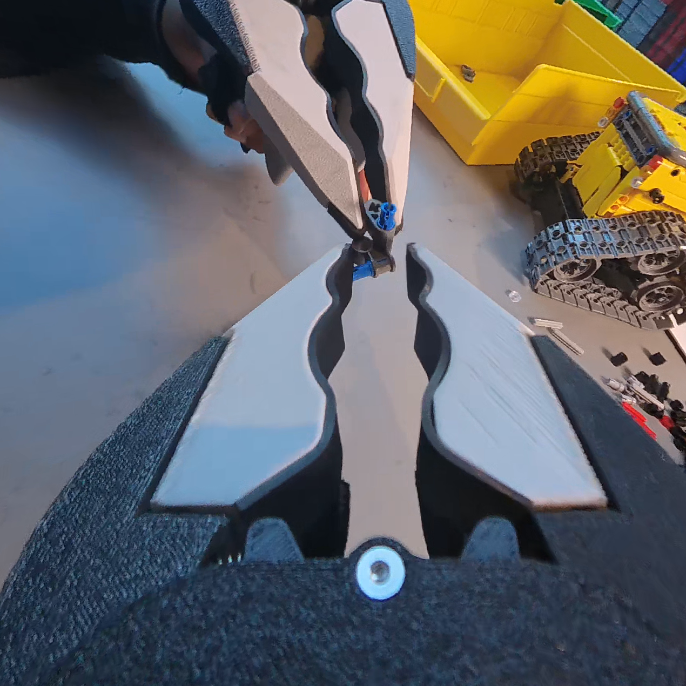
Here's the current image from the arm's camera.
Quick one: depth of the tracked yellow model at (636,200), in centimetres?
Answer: 26.8 cm
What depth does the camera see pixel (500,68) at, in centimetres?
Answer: 51.9 cm
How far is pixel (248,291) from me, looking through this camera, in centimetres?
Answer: 22.9 cm
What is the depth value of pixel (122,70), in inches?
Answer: 11.3 in
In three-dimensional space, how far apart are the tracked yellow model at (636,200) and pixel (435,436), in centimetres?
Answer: 29.1 cm
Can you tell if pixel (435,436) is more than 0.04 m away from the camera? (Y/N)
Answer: Y
